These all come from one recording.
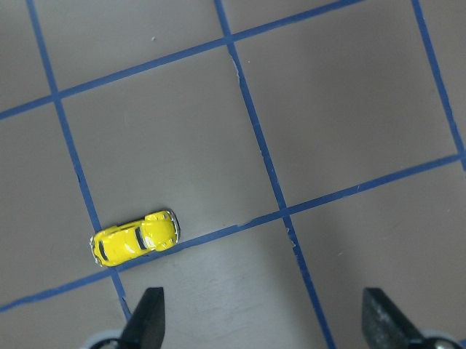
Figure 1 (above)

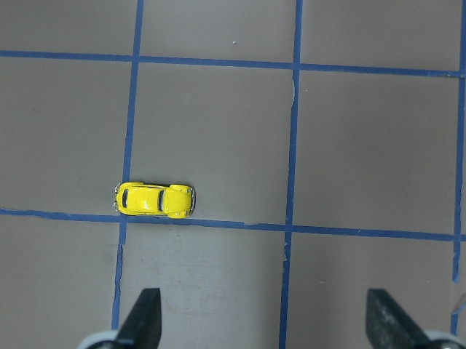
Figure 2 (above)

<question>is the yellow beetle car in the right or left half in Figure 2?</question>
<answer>left</answer>
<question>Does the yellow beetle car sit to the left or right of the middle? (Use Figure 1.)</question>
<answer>left</answer>
